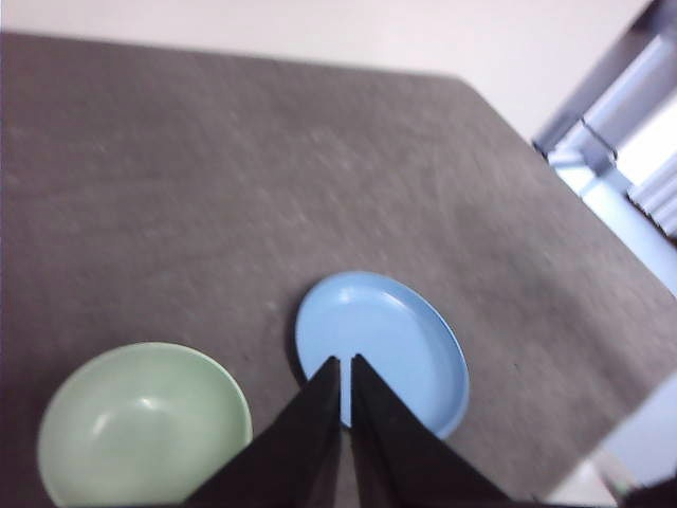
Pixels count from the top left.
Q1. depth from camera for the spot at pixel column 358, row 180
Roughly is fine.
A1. Around 73 centimeters.

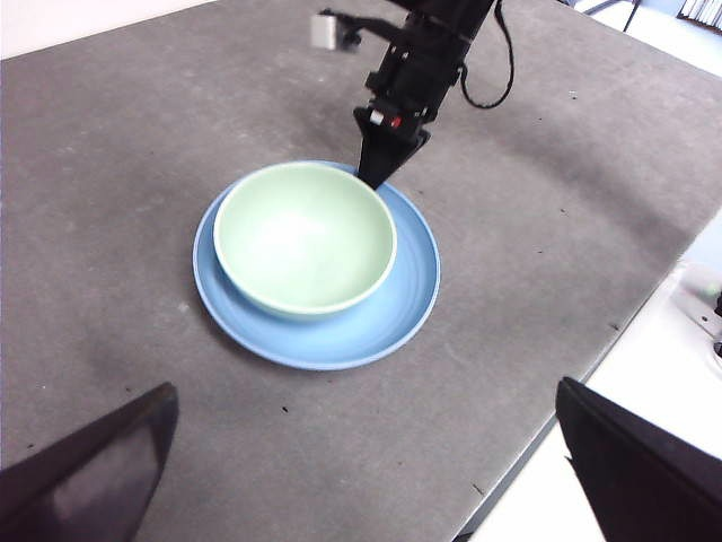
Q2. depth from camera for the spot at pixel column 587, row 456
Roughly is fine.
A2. Around 11 centimeters.

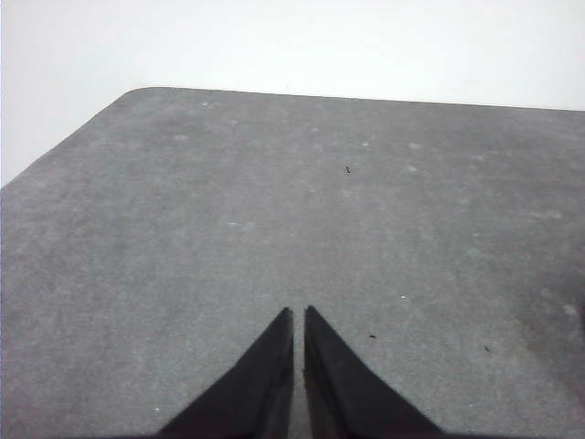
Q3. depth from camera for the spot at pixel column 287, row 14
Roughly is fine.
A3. Around 64 centimeters.

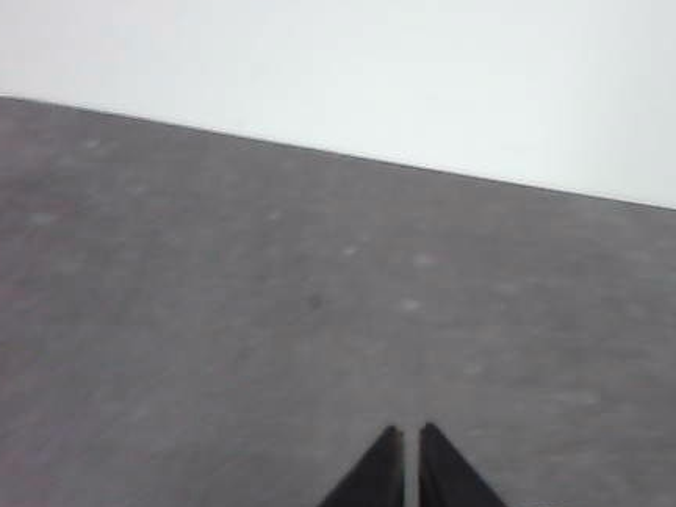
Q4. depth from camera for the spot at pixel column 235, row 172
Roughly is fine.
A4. Around 70 centimeters.

